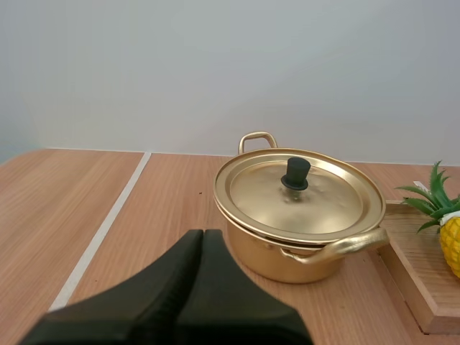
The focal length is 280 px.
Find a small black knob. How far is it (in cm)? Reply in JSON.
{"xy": [295, 173], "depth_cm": 27.2}
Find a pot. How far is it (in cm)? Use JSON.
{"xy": [277, 259], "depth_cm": 24.6}
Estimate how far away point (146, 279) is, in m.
0.074
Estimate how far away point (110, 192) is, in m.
0.392
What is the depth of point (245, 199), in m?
0.271
